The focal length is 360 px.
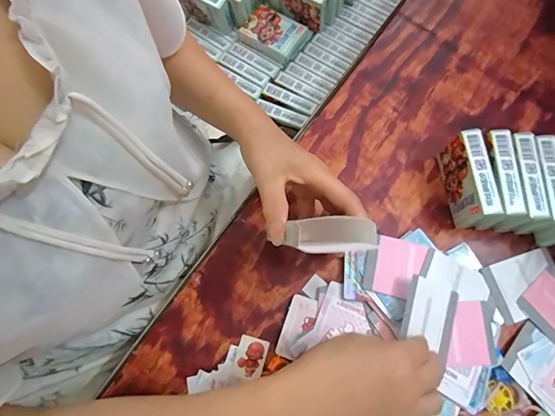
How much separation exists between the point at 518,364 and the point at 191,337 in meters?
0.34

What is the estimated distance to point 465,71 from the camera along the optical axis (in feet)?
1.53

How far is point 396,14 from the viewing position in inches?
19.15

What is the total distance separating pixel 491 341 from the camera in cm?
36.6

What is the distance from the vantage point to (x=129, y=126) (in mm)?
242

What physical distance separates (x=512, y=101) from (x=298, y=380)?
0.43 m

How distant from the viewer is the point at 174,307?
1.282 feet

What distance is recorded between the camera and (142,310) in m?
0.40

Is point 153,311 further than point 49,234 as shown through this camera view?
Yes

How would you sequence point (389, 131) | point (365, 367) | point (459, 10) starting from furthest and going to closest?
point (459, 10), point (389, 131), point (365, 367)

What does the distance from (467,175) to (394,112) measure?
128 mm

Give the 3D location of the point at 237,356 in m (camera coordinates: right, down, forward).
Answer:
(-0.041, 0.154, 0.377)

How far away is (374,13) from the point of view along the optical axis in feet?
1.99

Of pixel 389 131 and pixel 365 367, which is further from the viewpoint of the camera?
pixel 389 131

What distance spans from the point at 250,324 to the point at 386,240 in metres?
0.17

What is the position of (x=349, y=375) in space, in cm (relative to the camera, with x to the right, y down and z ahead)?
(5.5, 12.7, 27.4)

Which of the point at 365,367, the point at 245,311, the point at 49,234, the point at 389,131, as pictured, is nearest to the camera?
the point at 49,234

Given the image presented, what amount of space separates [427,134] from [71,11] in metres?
0.38

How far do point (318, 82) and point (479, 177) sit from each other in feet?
0.99

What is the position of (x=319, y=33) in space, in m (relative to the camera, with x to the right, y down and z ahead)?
(0.070, -0.289, 0.596)

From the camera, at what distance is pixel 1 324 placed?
0.20 m

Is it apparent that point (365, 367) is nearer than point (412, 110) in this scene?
Yes

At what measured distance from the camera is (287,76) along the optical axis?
0.58m
